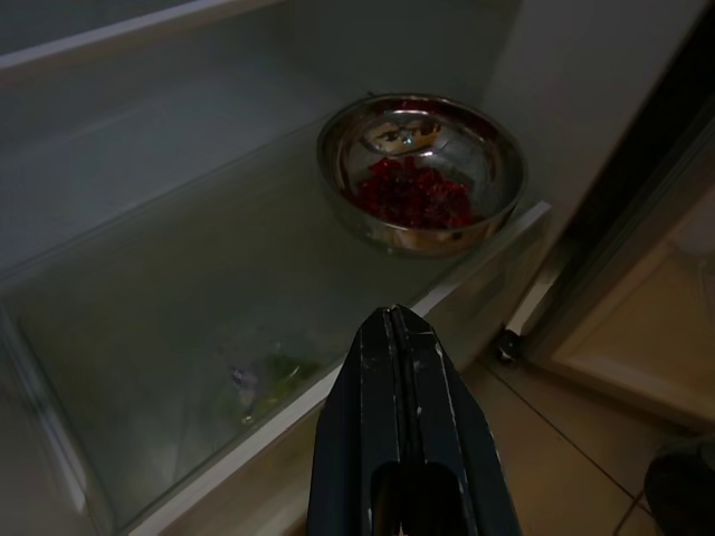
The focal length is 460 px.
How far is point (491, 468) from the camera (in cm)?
6.7
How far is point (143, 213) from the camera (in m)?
0.458
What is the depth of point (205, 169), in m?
0.490
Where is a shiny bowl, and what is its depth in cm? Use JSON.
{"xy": [438, 131], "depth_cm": 42.5}
